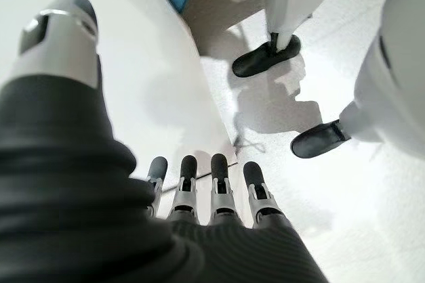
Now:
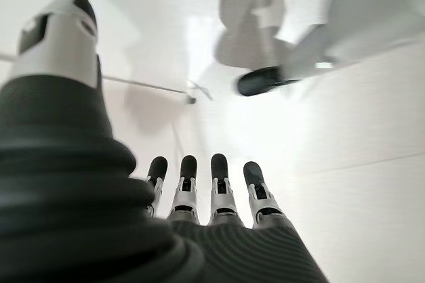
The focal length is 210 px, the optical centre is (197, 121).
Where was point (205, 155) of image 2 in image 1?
hidden
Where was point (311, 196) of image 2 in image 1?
out of view
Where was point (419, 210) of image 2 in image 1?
out of view
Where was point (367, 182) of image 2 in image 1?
out of view
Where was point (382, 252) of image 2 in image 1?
out of view
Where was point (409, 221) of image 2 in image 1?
out of view
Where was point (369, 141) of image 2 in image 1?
out of view
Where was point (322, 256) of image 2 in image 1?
out of view
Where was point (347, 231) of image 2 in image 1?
out of view
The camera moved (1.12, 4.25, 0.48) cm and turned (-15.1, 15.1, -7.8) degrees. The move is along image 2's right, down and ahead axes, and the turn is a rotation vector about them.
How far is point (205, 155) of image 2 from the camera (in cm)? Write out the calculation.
In image 1: hidden, so can't triangulate
Depth ≈ 59.4 cm
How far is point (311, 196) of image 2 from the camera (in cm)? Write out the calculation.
In image 1: out of view, so can't triangulate
Depth ≈ 58.3 cm
